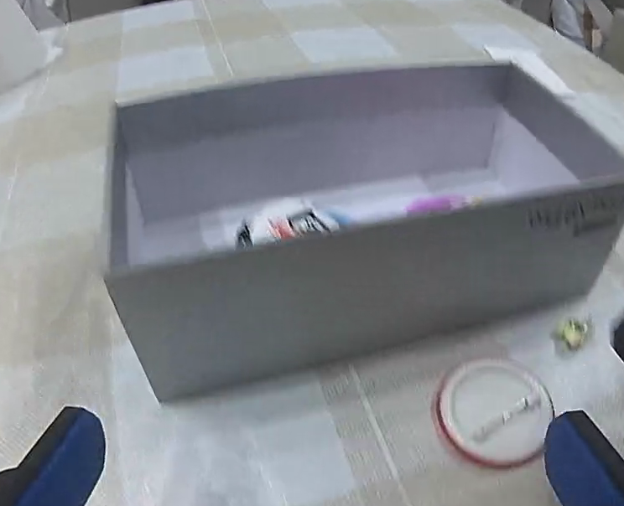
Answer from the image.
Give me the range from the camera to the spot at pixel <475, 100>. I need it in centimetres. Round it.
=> 23 centimetres.
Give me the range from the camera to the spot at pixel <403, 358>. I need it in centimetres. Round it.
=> 18 centimetres.
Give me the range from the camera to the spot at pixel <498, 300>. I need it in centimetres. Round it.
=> 18 centimetres.
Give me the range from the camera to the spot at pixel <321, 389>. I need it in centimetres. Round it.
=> 17 centimetres.
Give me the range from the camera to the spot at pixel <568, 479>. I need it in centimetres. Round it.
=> 9 centimetres.
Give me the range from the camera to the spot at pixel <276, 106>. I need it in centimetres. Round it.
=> 21 centimetres.
